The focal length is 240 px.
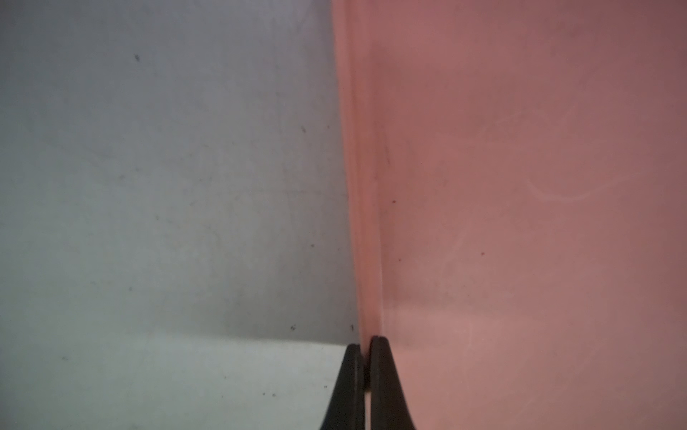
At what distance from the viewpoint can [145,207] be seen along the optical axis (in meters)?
0.08

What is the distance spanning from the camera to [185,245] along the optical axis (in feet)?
0.27

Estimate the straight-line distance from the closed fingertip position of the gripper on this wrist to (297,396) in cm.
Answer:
3.8

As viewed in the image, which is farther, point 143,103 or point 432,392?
point 432,392

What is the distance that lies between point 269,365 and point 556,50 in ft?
0.47

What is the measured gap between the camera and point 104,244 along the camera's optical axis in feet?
0.27

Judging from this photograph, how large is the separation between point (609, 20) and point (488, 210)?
0.06m

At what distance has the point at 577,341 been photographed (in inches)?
4.17

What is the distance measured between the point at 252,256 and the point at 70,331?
0.08 meters

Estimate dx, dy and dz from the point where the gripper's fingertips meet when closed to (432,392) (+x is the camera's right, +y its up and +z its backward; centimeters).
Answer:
(3.9, -2.8, -1.7)

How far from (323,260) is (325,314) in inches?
0.90

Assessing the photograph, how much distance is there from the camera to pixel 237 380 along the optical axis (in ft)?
0.34

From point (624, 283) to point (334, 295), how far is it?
0.12m

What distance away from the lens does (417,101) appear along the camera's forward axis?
0.07 metres

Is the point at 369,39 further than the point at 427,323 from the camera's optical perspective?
No

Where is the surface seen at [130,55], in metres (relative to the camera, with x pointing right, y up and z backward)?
(-0.059, 0.040, -0.065)

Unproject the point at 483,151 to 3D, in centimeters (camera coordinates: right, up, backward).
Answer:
(4.3, 1.9, -7.7)

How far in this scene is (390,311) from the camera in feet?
0.32

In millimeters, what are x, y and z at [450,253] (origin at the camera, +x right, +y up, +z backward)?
(38, -13, -89)

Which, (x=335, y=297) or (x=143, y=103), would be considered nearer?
(x=143, y=103)

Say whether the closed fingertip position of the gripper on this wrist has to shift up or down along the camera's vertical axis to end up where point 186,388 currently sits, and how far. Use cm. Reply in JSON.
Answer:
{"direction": "down", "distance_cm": 2.0}

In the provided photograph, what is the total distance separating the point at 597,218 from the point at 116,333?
0.606ft

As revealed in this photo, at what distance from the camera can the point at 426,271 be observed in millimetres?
91

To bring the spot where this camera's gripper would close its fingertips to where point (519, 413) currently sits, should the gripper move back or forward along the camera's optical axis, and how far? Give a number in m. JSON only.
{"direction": "forward", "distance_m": 0.024}

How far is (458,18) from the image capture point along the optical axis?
0.07 meters
